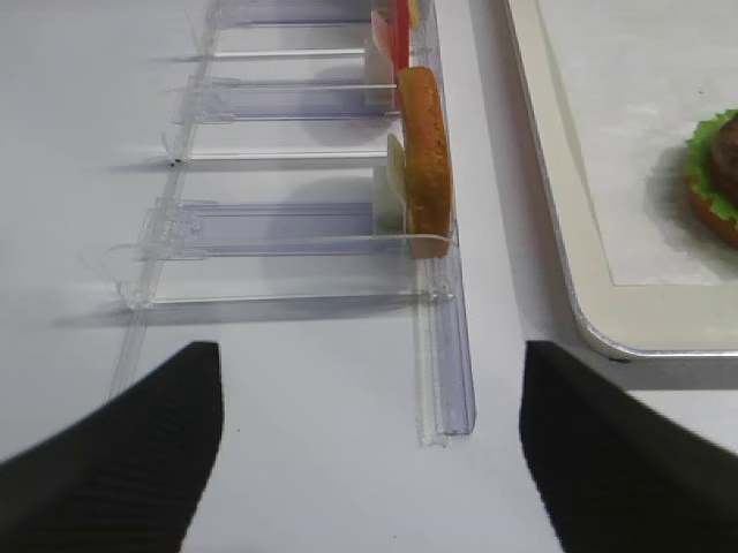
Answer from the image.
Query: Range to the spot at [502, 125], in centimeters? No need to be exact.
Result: 43 centimeters
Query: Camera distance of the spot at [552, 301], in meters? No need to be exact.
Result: 0.35 meters
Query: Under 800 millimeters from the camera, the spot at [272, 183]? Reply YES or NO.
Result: YES
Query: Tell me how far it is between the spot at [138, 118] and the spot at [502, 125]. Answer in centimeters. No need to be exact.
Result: 28 centimeters
